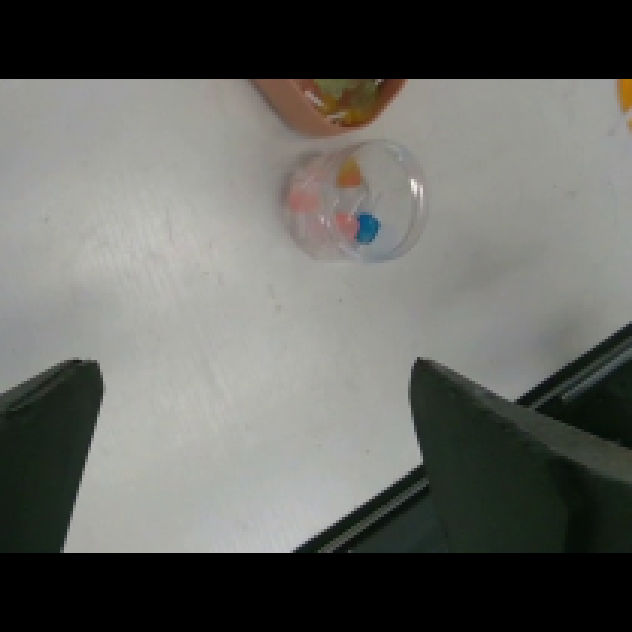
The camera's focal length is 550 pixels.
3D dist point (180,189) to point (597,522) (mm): 334
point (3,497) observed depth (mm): 89
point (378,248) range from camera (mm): 441
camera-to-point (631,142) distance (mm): 605
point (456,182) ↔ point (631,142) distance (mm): 252
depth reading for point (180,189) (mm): 360
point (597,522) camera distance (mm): 71
